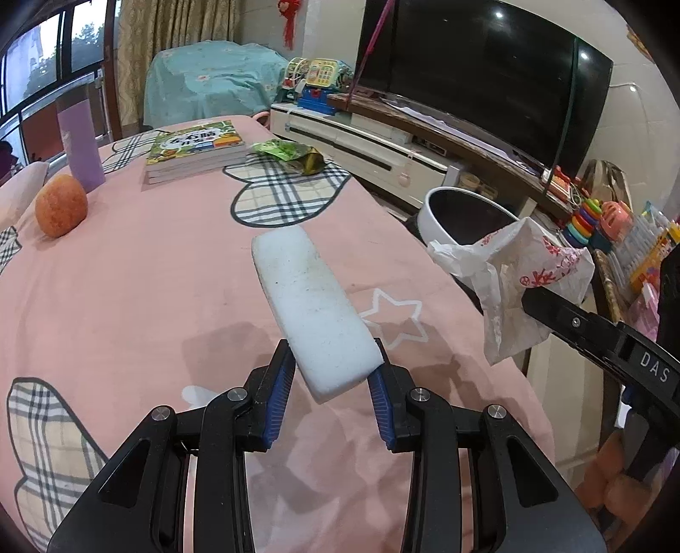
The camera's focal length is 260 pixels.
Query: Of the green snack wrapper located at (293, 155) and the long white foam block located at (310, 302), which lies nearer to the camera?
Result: It looks like the long white foam block is nearer.
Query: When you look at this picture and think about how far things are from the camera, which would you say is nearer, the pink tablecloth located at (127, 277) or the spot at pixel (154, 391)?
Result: Looks like the spot at pixel (154, 391).
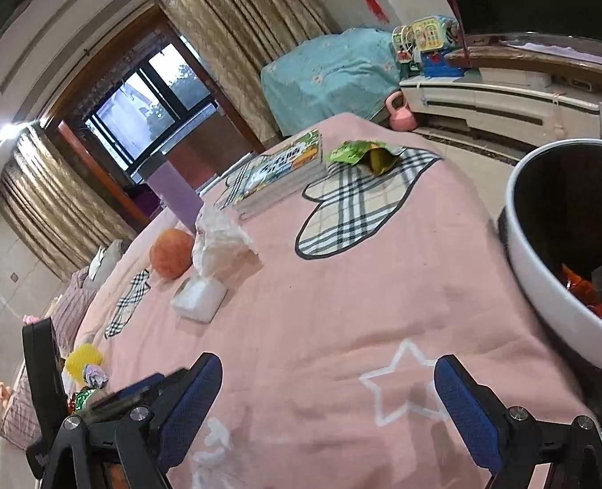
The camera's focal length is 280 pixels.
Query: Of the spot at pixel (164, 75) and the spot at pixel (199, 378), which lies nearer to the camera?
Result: It looks like the spot at pixel (199, 378) is nearer.
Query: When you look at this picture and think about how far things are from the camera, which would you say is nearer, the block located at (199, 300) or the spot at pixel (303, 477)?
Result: Looks like the spot at pixel (303, 477).
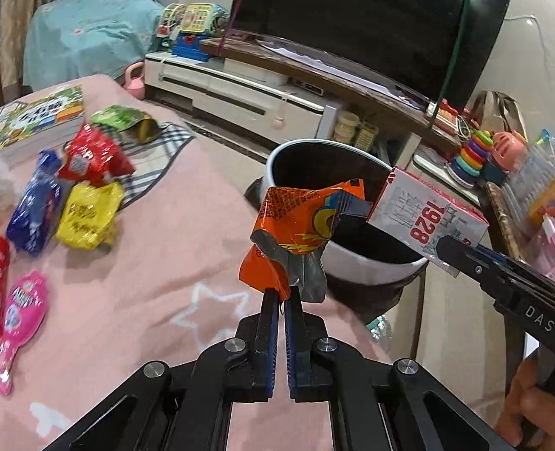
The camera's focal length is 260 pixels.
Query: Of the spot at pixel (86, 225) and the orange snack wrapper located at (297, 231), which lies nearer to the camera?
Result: It looks like the orange snack wrapper located at (297, 231) is nearer.
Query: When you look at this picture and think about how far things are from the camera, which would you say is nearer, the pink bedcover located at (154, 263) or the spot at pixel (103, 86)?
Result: Looks like the pink bedcover located at (154, 263).
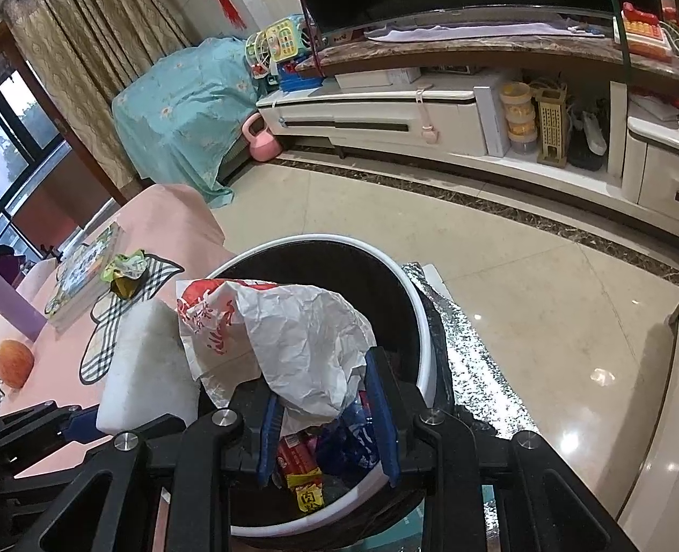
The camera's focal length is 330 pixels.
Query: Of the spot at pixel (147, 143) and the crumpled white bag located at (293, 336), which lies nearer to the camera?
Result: It looks like the crumpled white bag located at (293, 336) is nearer.
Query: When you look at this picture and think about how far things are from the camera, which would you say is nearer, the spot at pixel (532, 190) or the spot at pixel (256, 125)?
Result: Looks like the spot at pixel (532, 190).
